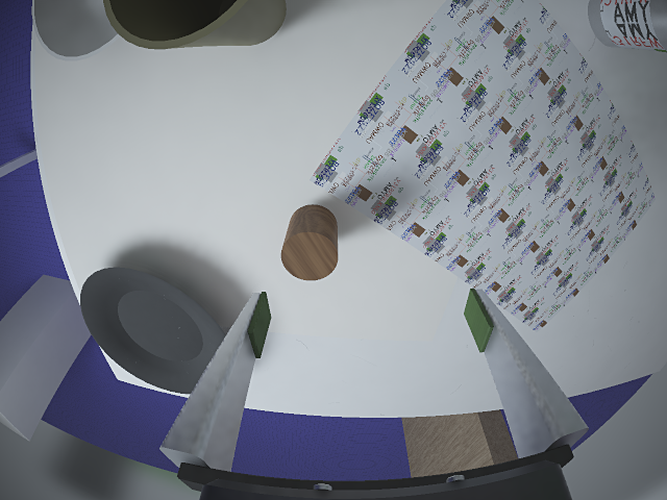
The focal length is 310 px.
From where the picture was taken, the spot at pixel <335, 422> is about 2108mm away.
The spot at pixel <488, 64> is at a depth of 164mm.
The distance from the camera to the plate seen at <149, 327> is 282mm.
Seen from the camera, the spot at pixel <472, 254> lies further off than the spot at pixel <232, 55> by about 75mm.
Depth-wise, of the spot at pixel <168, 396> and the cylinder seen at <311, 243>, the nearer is the cylinder seen at <311, 243>.
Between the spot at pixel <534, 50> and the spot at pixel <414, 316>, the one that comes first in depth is the spot at pixel <534, 50>.
